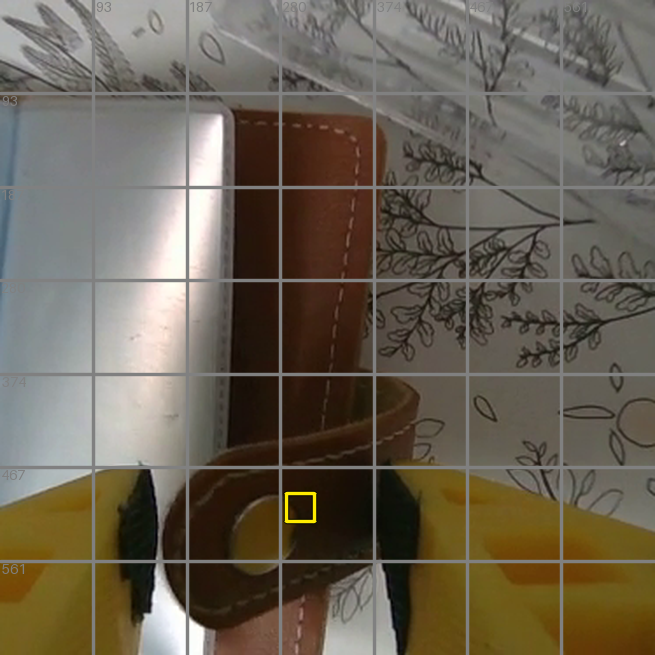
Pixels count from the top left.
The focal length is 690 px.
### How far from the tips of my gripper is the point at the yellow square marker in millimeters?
8 mm

